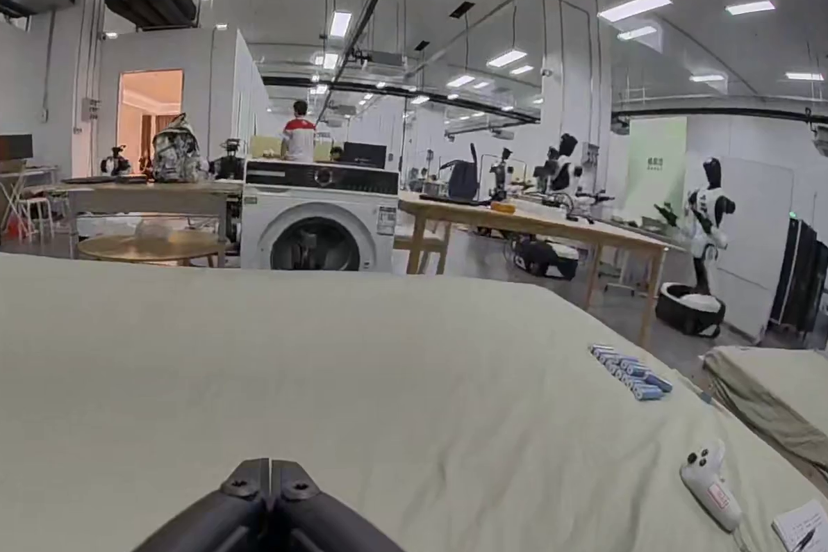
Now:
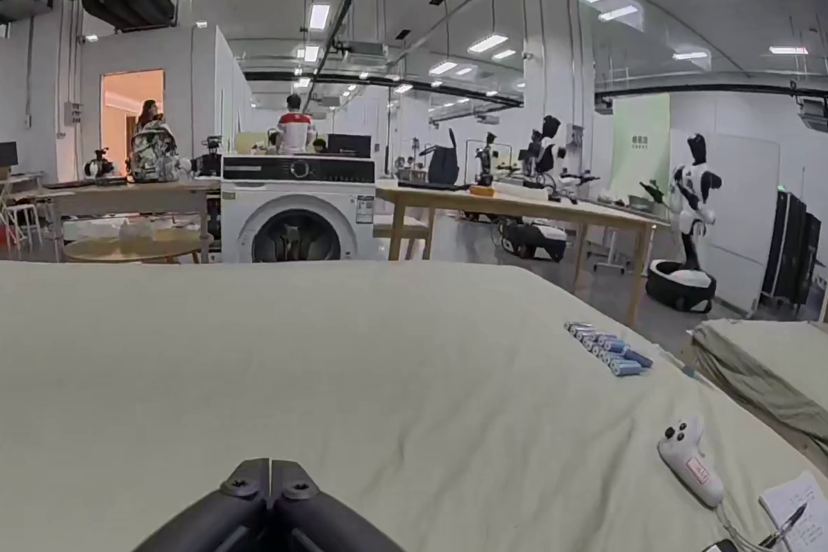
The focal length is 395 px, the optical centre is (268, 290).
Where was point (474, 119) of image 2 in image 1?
[489, 133]
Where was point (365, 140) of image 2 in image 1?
[380, 150]
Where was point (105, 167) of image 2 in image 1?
[121, 165]
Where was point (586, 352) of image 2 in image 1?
[609, 375]
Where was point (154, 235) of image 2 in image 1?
[170, 236]
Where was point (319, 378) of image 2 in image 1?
[353, 392]
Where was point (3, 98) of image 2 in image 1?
[21, 90]
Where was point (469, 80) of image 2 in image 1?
[486, 94]
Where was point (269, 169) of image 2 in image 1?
[292, 176]
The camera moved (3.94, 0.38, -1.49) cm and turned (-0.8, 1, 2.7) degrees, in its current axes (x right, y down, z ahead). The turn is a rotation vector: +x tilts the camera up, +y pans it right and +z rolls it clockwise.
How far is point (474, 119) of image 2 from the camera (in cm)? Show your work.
In image 1: (489, 133)
Lens distortion: too large to triangulate
Depth ≈ 720.5 cm
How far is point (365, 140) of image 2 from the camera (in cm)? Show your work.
In image 1: (380, 150)
Lens distortion: too large to triangulate
Depth ≈ 751.2 cm
